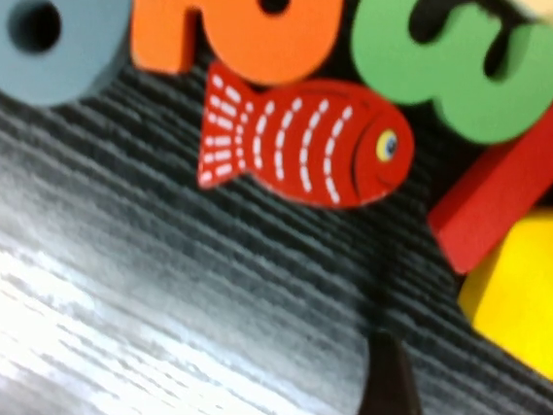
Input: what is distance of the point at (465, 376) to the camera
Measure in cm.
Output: Roughly 13.8 centimetres
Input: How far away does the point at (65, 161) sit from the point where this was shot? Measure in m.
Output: Roughly 0.127 metres
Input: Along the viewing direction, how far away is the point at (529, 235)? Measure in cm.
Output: Roughly 11.5 centimetres
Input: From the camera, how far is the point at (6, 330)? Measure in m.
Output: Roughly 0.138 metres
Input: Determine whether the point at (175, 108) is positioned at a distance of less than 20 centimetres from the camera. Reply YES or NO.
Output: YES
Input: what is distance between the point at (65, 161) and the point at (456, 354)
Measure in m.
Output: Roughly 0.098 metres
